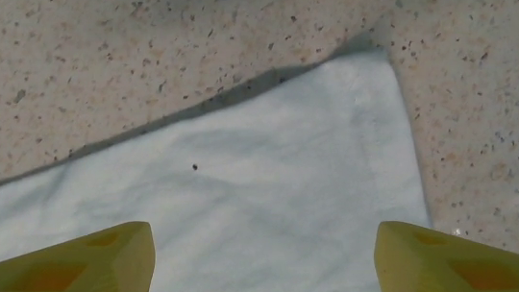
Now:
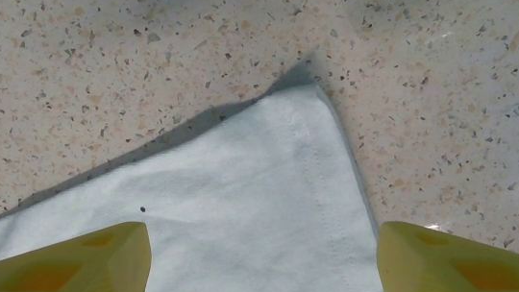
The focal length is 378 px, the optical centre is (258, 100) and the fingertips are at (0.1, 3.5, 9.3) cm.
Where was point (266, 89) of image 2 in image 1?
[328, 54]
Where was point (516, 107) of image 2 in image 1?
out of view
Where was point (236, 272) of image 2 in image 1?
[283, 237]
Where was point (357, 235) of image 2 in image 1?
[407, 206]
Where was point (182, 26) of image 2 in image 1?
out of view
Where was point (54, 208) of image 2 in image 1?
[106, 161]
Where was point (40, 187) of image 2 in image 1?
[93, 139]
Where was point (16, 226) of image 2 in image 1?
[67, 176]
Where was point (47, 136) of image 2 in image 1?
[105, 88]
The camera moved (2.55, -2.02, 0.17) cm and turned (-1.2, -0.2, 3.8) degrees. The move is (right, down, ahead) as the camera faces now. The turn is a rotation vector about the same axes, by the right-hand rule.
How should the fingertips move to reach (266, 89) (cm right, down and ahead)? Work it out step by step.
Same point in image 1: (328, 54)
Lens distortion: small
With the camera's turn undone = (328, 54) rotated by (1.2, 0.2, -3.8) degrees = (326, 41)
Shift in x = 326 − 266 = 60 px
Pixels from centre = 326 − 258 = 68 px
Depth = (focal length × move right − pixels from centre × move ahead) ÷ shift = (378 × 2.55 − 68 × 0.17) ÷ 60 = (963.9 − 11.56) ÷ 60 = 952.34 ÷ 60 = 15.9 cm
Right of the camera = (x − centre x) × depth ÷ focal length = (266 − 258) × 15.9 ÷ 378 = 0.3 cm
Down from the camera = (y − centre y) × depth ÷ focal length = (89 − 100) × 15.9 ÷ 378 = -0.5 cm
Offset = (right, down, depth) − fingertips = (0.3, -0.5, 15.9) − (0.1, 3.5, 9.3) = (0.2, -4.0, 6.6) cm
Is that point where the fingertips would close? no
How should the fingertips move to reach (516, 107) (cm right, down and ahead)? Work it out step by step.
Same point in image 1: out of view, so can't triangulate
Depth by eye ≈ 15.5 cm
Right of the camera ≈ 10.8 cm
Down from the camera ≈ 0.3 cm
Offset = (right, down, depth) − fingertips = (10.8, 0.3, 15.5) − (0.1, 3.5, 9.3) = (10.7, -3.2, 6.2) cm
Is that point where the fingertips would close? no
